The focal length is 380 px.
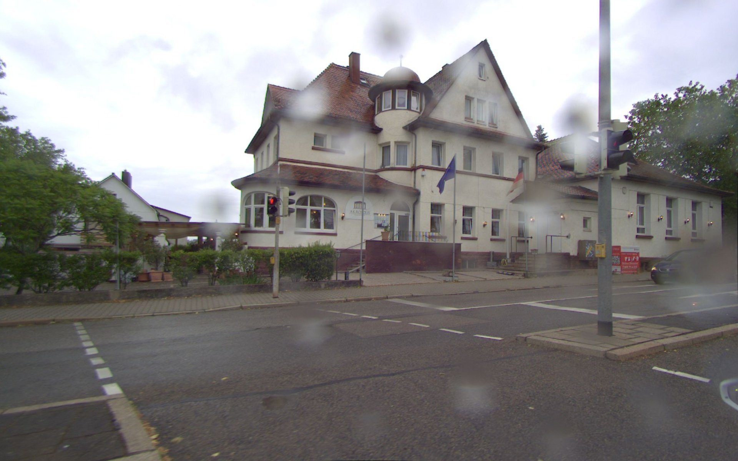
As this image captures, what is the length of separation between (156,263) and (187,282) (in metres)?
3.33

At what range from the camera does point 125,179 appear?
38.8 meters

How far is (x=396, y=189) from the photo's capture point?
68.8 ft

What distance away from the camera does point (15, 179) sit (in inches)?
370

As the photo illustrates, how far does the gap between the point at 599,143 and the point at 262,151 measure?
72.6 feet

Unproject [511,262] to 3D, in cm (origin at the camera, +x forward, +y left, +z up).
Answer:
(2073, -764, -155)

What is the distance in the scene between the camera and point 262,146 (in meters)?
24.6

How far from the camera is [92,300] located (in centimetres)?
1020

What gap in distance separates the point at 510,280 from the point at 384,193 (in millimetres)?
8281

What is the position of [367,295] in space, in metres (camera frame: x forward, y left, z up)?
(11.80, 0.14, -1.86)

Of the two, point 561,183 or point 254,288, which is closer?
point 254,288

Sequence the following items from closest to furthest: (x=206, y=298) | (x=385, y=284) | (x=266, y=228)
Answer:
1. (x=206, y=298)
2. (x=385, y=284)
3. (x=266, y=228)

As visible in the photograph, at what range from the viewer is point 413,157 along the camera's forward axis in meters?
21.8

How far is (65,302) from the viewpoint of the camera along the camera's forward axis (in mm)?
9867

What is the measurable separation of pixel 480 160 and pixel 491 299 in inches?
582

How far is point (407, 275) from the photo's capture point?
16148mm

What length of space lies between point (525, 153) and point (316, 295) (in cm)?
1956

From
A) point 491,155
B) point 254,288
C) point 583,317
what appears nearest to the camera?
point 583,317

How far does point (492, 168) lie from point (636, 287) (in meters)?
13.1

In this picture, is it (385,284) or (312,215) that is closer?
(385,284)

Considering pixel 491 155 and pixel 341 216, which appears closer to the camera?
pixel 341 216

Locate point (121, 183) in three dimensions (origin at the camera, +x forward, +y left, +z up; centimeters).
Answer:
(3506, 2316, 440)

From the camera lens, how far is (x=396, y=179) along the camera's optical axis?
22013mm
